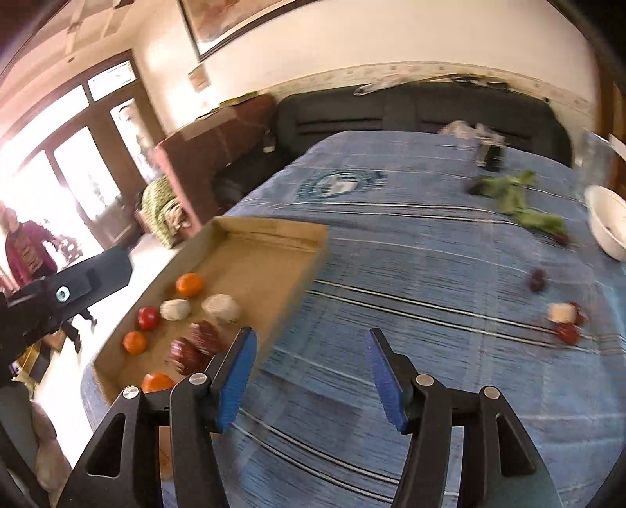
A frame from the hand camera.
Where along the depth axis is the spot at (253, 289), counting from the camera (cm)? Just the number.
27.2
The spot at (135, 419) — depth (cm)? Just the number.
4.9
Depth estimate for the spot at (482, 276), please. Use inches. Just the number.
8.0
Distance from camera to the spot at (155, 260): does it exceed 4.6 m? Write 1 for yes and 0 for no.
0
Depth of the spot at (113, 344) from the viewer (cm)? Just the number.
23.2
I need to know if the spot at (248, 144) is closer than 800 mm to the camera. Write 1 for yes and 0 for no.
0
